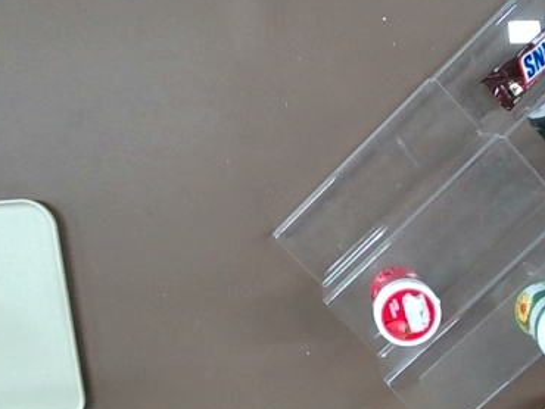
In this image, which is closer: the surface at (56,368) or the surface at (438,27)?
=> the surface at (438,27)
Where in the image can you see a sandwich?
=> I don't see any sandwich in this image.
